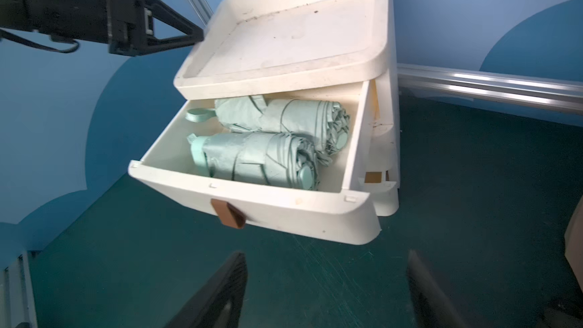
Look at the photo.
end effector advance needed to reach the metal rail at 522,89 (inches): 11.5
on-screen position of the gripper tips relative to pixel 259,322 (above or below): above
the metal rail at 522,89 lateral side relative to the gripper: right
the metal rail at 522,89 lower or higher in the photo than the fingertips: higher
